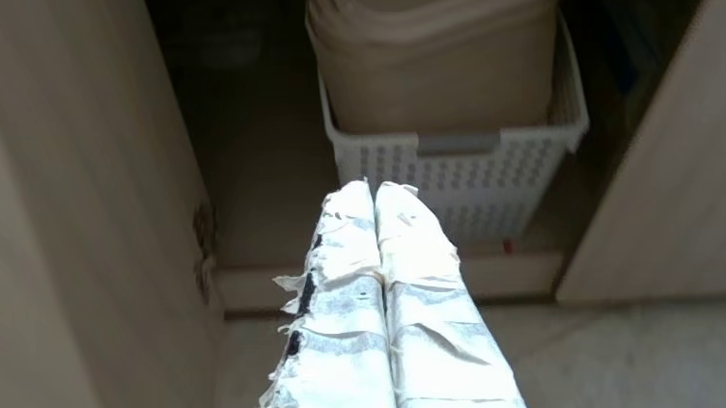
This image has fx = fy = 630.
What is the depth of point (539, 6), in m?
0.543
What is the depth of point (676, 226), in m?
0.618
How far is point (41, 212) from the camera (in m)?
0.343
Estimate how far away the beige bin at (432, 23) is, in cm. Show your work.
Physical size: about 21.9 cm
Edges: (310, 37), (555, 10)
Size in pixels = sqrt((555 - 310)^2 + (37 - 10)^2) = 246 px
Depth = focal length * physical size / size in pixels = 630 * 21.9 / 246 = 56.1 cm
